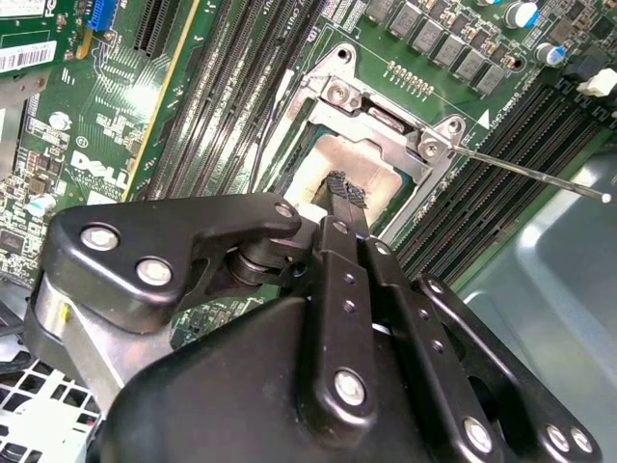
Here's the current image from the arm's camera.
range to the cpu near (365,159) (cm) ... 16.4
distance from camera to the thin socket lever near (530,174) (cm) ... 12.4
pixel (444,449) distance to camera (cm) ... 6.3
